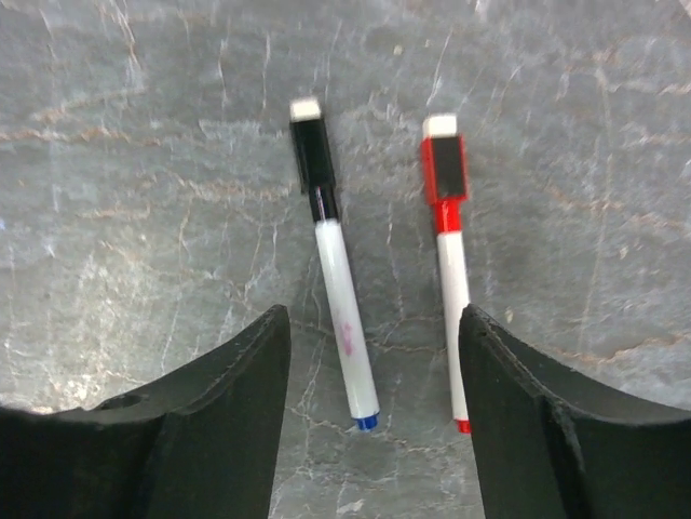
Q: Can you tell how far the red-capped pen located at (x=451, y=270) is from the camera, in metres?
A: approximately 0.165 m
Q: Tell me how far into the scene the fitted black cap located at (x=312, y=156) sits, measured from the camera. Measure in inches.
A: approximately 6.2 in
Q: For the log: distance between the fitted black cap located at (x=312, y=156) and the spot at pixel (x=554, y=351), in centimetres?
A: approximately 11.8 cm
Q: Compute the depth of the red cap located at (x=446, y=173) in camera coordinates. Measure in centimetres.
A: approximately 16.1 cm
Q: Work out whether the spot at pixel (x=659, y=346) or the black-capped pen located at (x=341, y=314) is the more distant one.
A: the spot at pixel (x=659, y=346)
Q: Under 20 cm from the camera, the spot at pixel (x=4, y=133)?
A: yes
